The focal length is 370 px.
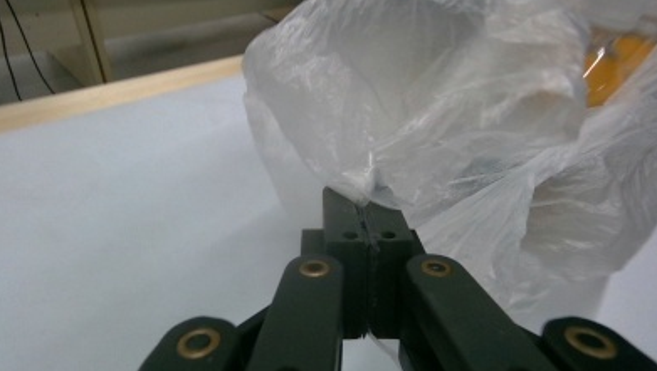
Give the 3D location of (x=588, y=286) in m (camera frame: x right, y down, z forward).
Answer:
(0.184, 0.072, 0.261)

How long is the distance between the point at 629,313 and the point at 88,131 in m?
0.416

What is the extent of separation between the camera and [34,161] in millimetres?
250

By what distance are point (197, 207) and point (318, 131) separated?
14.3 centimetres

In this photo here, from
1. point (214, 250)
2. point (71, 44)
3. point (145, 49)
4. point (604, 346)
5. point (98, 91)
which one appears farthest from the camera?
point (145, 49)

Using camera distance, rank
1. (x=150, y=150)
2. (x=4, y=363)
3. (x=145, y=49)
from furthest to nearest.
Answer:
(x=145, y=49)
(x=150, y=150)
(x=4, y=363)

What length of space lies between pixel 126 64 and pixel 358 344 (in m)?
1.805

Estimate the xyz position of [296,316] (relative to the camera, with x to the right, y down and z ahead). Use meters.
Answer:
(-0.005, 0.021, 0.058)

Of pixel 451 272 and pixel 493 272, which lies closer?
pixel 451 272

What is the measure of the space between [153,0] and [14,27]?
44.6cm

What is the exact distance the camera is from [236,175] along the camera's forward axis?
275 millimetres

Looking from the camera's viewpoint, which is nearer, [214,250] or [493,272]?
[493,272]

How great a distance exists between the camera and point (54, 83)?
1403 mm

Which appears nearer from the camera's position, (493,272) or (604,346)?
(604,346)

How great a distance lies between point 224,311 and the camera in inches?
7.89

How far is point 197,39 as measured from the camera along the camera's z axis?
6.244 feet

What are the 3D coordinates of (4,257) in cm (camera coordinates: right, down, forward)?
(-18.2, 4.1, 19.8)

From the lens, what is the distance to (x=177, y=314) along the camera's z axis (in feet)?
0.636

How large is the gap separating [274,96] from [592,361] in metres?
0.136

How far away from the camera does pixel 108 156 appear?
266 mm

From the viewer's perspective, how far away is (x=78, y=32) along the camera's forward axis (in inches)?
46.52

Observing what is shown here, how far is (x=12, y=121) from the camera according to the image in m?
0.294

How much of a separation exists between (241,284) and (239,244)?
0.029 meters
